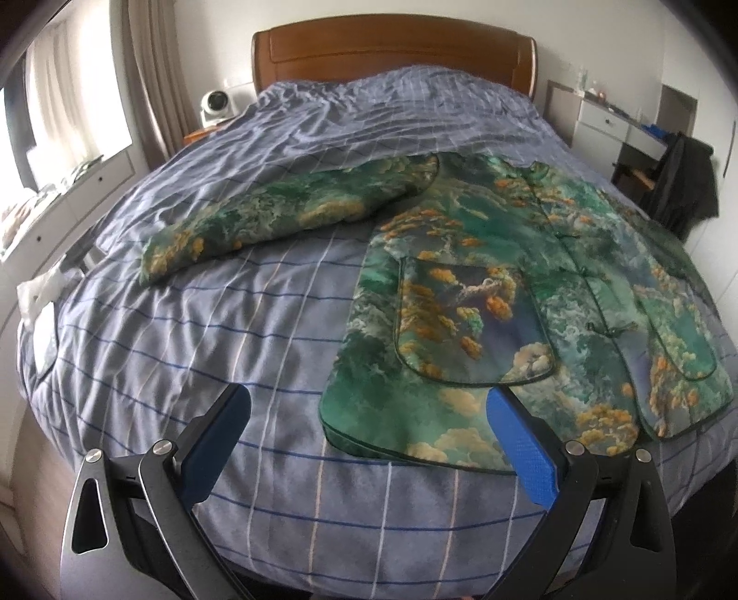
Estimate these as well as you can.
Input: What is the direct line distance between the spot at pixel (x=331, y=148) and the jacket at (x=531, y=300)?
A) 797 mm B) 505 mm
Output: B
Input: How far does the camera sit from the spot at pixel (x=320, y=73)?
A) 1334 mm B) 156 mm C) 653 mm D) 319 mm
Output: A
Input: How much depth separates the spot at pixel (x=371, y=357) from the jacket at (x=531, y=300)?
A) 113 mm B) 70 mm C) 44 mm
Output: C
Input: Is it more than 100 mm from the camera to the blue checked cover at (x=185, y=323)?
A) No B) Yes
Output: B
